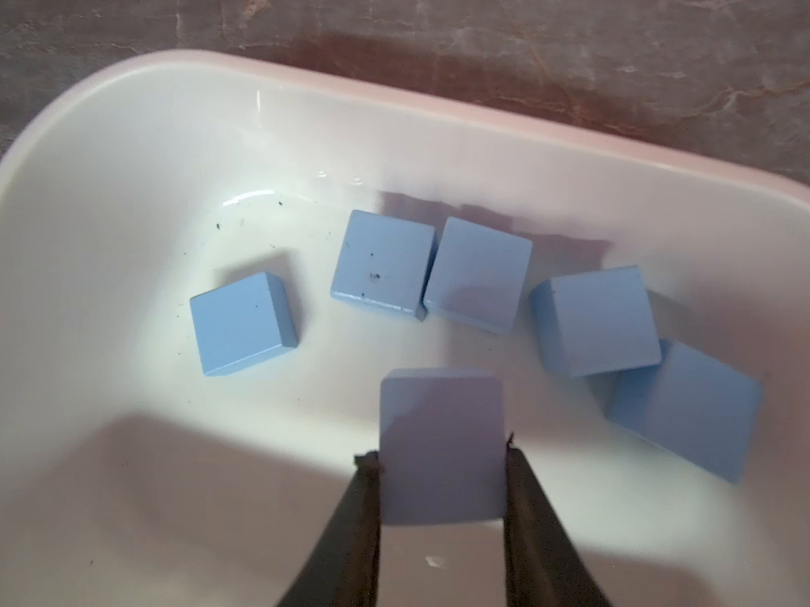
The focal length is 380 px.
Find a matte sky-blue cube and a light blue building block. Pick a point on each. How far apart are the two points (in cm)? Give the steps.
Matte sky-blue cube: at (387, 254), depth: about 12.9 cm
Light blue building block: at (244, 327), depth: about 14.0 cm
Gap across the image: about 5.9 cm
Depth gap = 14.0 - 12.9 = 1.1 cm
Total distance = sqrt(gap across the image^2 + depth gap^2) = sqrt(5.9^2 + 1.1^2) = 6.0 cm
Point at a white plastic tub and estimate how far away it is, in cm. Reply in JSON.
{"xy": [104, 478], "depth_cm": 13.6}
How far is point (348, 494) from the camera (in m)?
0.08
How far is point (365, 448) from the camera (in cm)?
14.4
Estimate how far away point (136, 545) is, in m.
0.13
